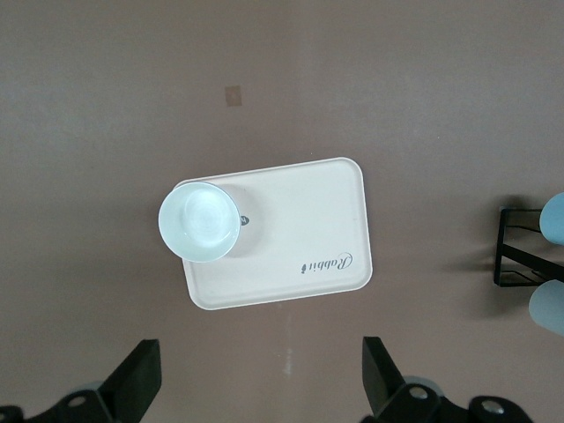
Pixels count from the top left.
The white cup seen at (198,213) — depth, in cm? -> 54 centimeters
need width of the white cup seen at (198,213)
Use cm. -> 12 centimeters
